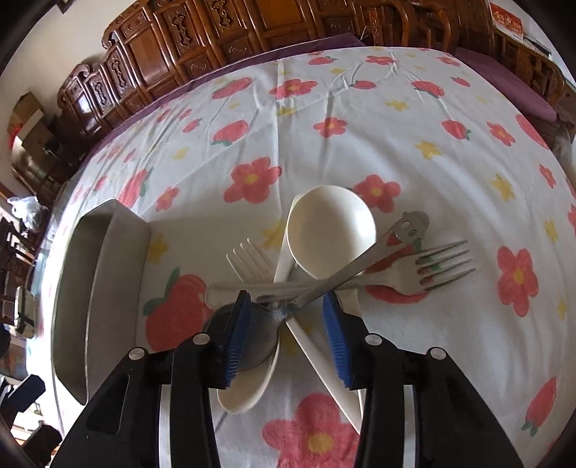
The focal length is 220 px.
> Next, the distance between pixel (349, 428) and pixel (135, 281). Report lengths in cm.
21.5
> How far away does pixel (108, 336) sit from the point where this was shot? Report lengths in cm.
12.9
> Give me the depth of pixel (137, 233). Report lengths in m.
0.188
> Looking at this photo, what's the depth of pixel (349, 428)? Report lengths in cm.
9.5
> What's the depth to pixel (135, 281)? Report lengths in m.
0.177
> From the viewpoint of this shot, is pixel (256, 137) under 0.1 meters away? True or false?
false
